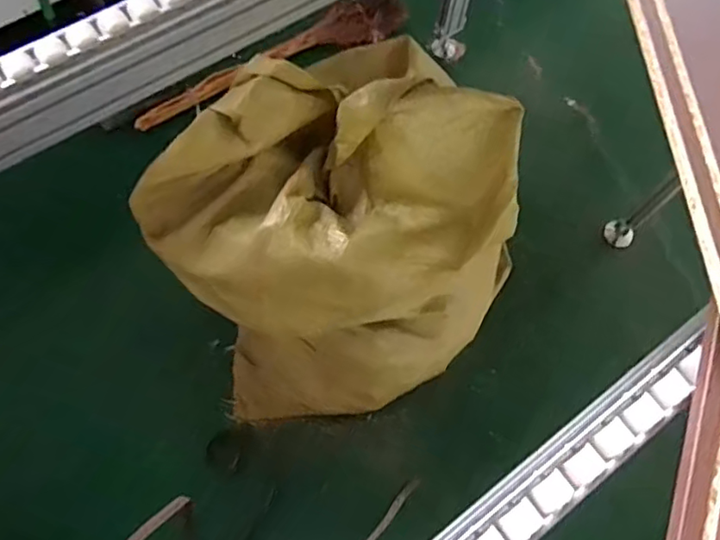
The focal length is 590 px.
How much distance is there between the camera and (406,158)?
0.946 metres

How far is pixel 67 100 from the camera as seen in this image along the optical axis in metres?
0.715

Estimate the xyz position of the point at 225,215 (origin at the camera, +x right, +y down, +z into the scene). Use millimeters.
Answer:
(-232, -94, 1025)

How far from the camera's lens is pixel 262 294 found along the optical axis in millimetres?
1015

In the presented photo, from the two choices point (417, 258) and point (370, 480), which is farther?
point (370, 480)

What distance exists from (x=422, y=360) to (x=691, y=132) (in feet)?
2.506

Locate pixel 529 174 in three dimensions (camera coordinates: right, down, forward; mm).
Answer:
(492, -276, 1710)

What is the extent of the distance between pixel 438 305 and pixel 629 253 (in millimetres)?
668

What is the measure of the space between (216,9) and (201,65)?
9.6 cm

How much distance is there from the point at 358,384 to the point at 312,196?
1.468ft

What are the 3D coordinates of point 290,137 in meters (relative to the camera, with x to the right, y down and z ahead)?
(-0.122, -0.231, 1.036)

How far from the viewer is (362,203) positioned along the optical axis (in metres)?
1.048

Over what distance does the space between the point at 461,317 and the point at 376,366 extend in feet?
0.674

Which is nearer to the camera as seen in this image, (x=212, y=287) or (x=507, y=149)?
(x=507, y=149)

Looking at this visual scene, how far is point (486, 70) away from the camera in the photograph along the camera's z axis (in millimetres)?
1863

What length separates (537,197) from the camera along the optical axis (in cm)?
168.9

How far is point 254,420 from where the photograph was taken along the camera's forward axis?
1413mm

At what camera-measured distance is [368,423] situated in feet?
4.614

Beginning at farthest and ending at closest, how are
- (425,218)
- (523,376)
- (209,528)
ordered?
(523,376) > (209,528) > (425,218)

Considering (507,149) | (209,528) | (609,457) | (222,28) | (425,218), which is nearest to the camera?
(609,457)

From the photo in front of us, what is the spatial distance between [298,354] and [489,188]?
0.488m

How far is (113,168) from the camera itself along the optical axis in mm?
1939
